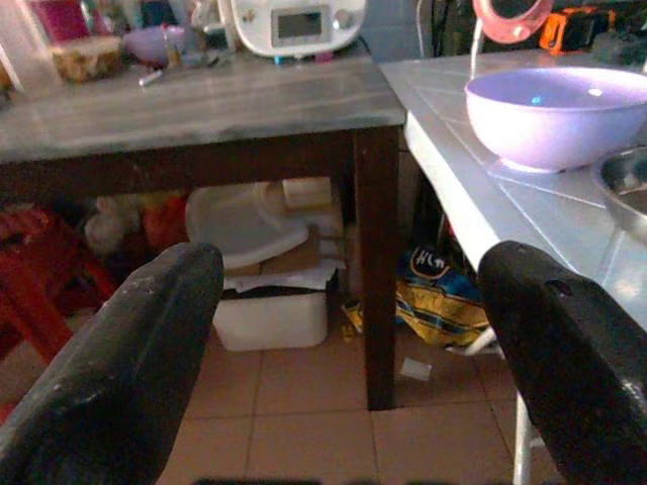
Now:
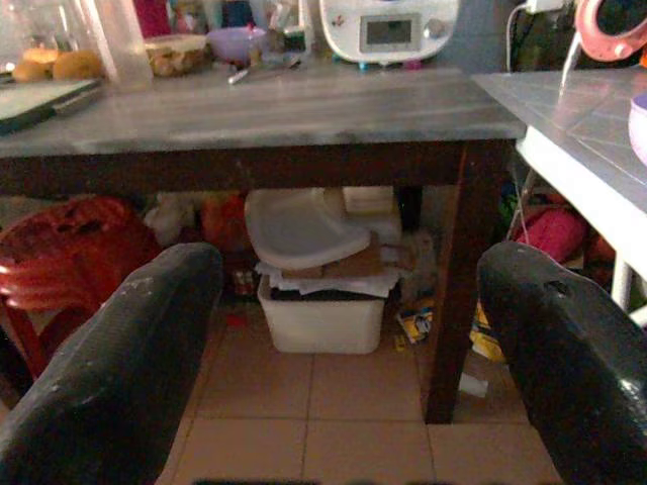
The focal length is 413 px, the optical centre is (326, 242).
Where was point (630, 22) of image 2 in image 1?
[524, 5]
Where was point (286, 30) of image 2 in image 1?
[206, 28]
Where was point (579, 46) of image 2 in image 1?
[482, 30]
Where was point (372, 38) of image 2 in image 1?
[283, 32]
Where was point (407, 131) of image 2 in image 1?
[290, 124]
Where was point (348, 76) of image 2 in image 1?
[264, 71]
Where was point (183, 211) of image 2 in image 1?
[125, 217]
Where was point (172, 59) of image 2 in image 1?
[85, 63]
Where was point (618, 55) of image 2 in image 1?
[517, 36]
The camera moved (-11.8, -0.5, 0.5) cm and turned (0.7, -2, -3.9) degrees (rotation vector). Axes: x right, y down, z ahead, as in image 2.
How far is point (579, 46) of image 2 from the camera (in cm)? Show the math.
Same point in image 1: (482, 30)
Lens distortion: small
Without the rotation = (482, 30) rotated by (-0.7, 2, 3.9) degrees = (512, 45)
Parallax in x = 512 − 579 = -67 px
Pixels from centre = 512 − 326 = 186 px
Depth = (focal length × move right − pixels from centre × move ahead) / parallax = (413 × (-11.8) − 186 × 0.5) / (-67) = (-4873.4 − 93) / (-67) = -4966.4 / (-67) = 74.1 cm
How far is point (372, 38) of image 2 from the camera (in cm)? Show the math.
Same point in image 1: (283, 32)
Lens distortion: small
Without the rotation = (283, 32) rotated by (-0.7, 2, 3.9) degrees = (312, 37)
Parallax in x = 312 − 372 = -60 px
Pixels from centre = 312 − 326 = -14 px
Depth = (focal length × move right − pixels from centre × move ahead) / parallax = (413 × (-11.8) − (-14) × 0.5) / (-60) = (-4873.4 − (-7)) / (-60) = -4866.4 / (-60) = 81.1 cm
